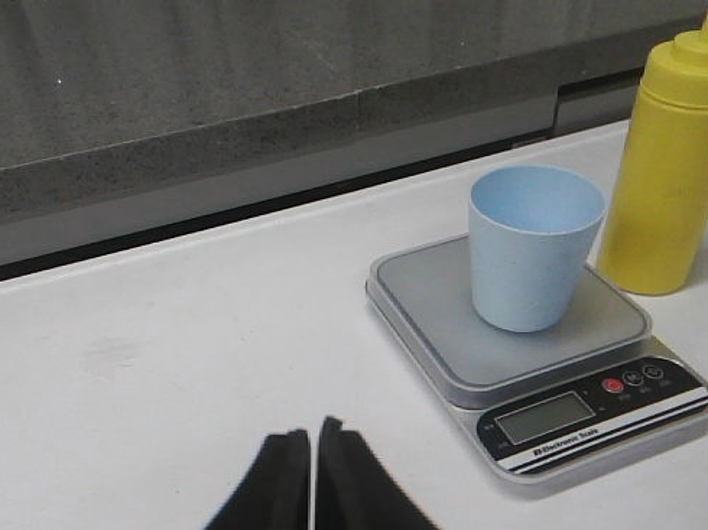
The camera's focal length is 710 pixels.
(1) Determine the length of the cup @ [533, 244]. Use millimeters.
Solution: 101 millimeters
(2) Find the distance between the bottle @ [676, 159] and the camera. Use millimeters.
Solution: 441 millimeters
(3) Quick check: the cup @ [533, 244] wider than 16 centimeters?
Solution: no
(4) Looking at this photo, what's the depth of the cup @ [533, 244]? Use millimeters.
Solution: 387 millimeters
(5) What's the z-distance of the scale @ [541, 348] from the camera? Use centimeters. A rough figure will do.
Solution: 43 centimeters
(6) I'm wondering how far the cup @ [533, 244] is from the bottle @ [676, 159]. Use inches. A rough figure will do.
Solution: 5 inches
